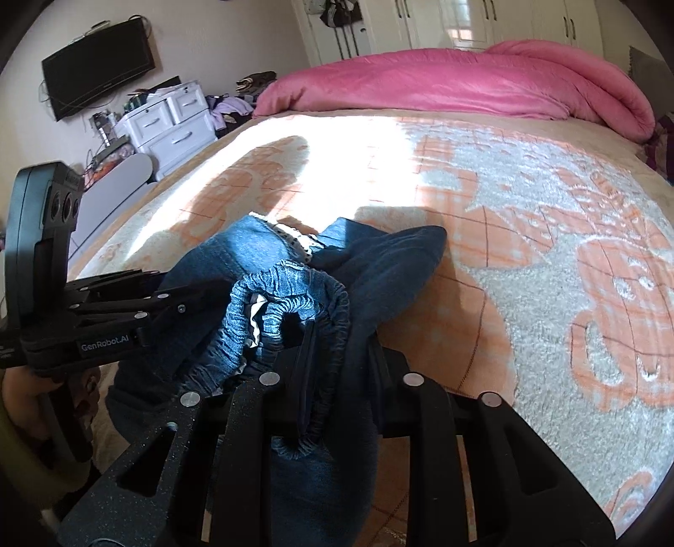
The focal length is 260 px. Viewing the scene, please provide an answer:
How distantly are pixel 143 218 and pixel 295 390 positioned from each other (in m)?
0.539

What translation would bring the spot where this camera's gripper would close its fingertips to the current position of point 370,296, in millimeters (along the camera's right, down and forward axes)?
(17, -22, 8)

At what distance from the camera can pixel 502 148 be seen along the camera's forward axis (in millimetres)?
327

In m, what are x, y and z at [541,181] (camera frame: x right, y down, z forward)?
(0.270, -0.115, 0.247)

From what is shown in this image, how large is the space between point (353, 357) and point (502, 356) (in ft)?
0.330

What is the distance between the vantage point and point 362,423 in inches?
3.87

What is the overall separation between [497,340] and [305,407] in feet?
0.441

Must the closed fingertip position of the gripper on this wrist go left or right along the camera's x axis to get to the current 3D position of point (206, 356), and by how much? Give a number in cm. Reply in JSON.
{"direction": "left", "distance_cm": 7.4}

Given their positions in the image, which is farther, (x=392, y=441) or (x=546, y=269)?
(x=546, y=269)

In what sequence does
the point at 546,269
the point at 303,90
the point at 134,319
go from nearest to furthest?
1. the point at 134,319
2. the point at 546,269
3. the point at 303,90

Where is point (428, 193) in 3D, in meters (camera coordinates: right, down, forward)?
(0.102, -0.083, 0.267)

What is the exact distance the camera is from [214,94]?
63.14 inches

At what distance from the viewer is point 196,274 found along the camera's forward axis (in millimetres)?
173

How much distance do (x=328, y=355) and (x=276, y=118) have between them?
0.700m

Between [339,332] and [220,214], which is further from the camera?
[220,214]

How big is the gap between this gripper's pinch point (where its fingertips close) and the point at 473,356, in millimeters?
86

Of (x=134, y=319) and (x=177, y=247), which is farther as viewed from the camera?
(x=177, y=247)

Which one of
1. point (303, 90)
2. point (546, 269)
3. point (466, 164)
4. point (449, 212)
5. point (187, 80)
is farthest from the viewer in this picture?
point (187, 80)

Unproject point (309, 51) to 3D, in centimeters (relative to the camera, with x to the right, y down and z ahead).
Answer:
(-35.1, -278.6, 243.5)

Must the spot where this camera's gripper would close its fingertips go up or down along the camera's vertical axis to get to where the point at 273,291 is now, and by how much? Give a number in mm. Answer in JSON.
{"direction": "up", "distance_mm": 25}

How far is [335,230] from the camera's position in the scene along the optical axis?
22.0 centimetres

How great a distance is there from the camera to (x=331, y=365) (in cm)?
10.8

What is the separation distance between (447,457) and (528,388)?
115mm

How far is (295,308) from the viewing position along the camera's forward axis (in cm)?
12.5

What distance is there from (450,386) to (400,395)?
0.267 ft

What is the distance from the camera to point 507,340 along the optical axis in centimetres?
13.8

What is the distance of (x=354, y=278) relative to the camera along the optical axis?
16.1 centimetres
